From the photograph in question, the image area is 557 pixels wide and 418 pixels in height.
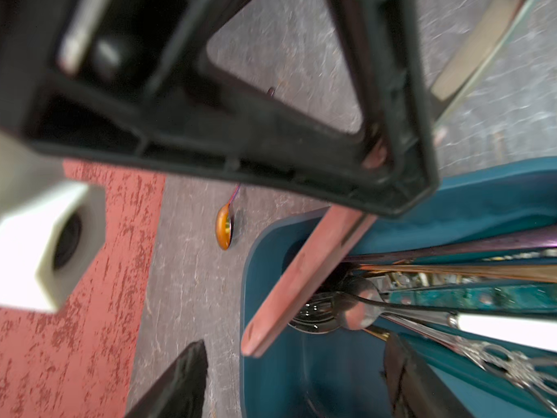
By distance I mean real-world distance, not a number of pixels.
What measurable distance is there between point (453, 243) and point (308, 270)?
0.441 ft

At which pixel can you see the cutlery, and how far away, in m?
(500, 293), 0.152 m

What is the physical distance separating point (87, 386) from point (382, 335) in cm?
52.2

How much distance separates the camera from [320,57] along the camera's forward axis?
303 mm

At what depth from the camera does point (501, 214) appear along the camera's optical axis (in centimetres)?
15.9

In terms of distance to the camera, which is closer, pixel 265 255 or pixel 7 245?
pixel 7 245

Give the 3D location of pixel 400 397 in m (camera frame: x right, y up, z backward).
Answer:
(0.037, -0.053, -0.082)

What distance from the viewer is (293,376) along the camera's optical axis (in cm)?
24.5

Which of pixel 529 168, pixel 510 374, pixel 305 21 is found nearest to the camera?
pixel 529 168

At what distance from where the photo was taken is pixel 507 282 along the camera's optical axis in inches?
5.96

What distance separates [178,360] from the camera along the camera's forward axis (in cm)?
8.6

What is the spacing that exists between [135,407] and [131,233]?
0.51m

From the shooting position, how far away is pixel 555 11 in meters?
0.16

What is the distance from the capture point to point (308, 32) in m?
0.32

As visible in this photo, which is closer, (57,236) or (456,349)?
(57,236)

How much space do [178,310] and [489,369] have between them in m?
0.39

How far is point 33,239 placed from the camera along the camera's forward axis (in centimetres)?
7.7

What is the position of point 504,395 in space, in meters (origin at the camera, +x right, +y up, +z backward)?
(0.125, -0.096, -0.145)
